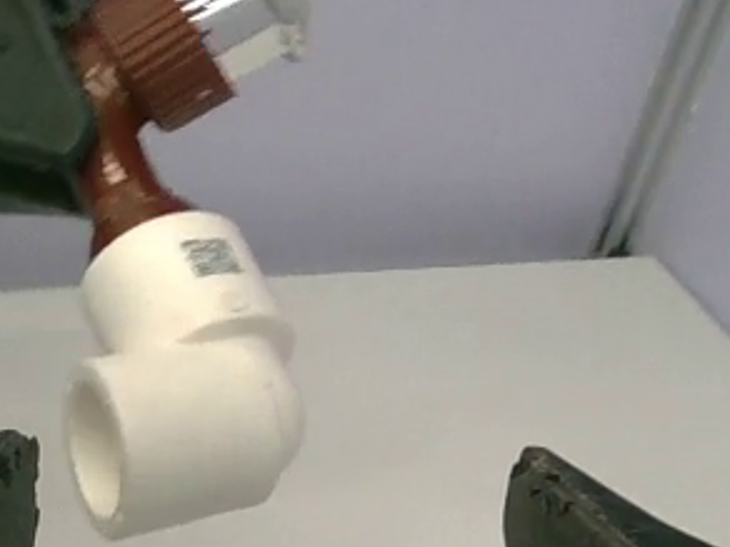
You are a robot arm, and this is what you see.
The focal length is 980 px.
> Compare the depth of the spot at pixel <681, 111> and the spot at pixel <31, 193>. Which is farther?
the spot at pixel <681, 111>
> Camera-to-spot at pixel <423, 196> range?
about 89.7 cm
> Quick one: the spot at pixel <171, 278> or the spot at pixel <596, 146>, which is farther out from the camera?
the spot at pixel <596, 146>
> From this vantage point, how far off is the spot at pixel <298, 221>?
about 86.6 cm
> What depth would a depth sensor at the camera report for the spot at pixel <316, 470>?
about 63.4 cm
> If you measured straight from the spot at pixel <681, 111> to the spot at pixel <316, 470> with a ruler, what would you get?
about 49.1 cm
